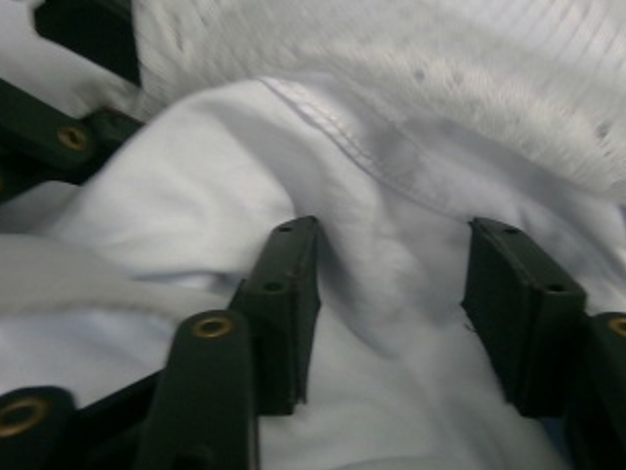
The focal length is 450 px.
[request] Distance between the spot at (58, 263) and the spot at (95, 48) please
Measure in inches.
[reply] 3.1 in.
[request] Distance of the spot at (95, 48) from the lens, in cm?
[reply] 14.1 cm.
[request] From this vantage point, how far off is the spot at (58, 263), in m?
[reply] 0.097 m.
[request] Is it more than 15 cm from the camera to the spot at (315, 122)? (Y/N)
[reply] N.
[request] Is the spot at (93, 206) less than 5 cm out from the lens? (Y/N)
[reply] N.
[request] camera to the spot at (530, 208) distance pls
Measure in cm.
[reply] 9.9 cm.
